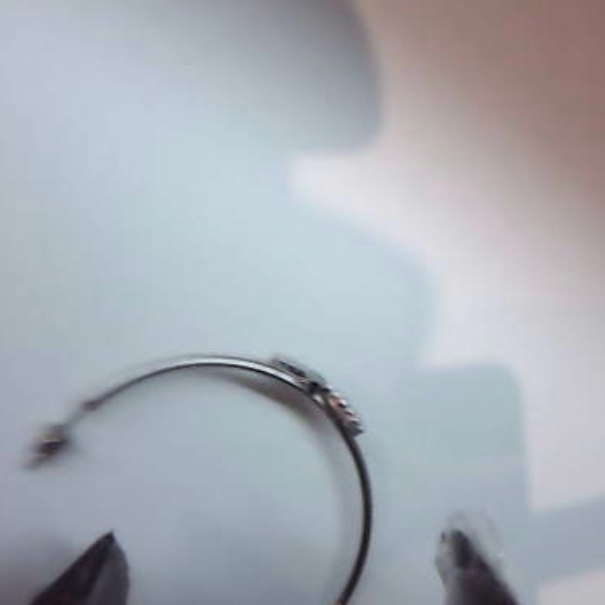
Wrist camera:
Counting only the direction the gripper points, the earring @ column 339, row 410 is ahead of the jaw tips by 3.4 centimeters.
